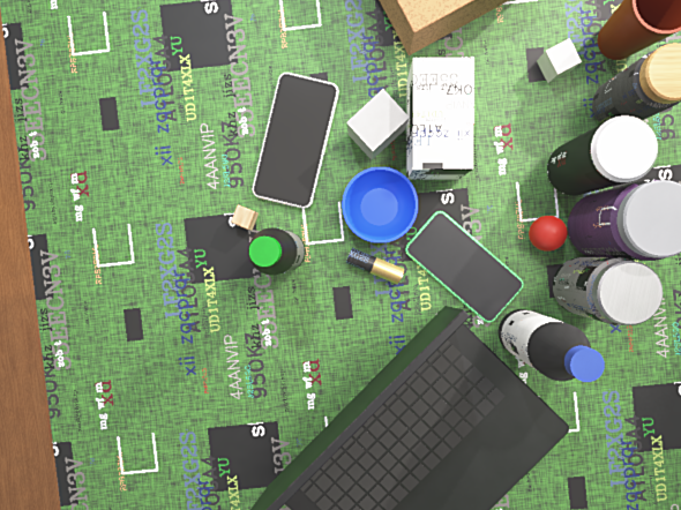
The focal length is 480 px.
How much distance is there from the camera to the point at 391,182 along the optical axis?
588 mm

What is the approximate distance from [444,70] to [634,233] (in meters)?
0.258

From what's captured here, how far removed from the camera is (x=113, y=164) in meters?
0.615

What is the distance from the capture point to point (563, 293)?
0.555m

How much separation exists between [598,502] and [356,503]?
30.7cm

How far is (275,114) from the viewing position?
1.960ft

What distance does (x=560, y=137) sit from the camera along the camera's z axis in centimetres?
59.0

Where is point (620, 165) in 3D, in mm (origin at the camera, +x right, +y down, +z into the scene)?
(277, -89, 468)

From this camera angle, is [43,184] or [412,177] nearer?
[412,177]

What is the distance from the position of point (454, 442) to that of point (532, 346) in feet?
0.611

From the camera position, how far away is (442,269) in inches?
23.22

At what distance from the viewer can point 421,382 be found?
58.7 centimetres

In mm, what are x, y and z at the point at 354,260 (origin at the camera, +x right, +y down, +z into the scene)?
(18, 6, 582)

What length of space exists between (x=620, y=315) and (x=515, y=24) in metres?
0.372

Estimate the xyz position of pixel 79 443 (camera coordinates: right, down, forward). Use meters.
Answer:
(-0.338, 0.244, 0.620)

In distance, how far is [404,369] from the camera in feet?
1.305

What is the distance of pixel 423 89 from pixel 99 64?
410 millimetres

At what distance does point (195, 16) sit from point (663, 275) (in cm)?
66.9

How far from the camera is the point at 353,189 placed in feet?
1.916
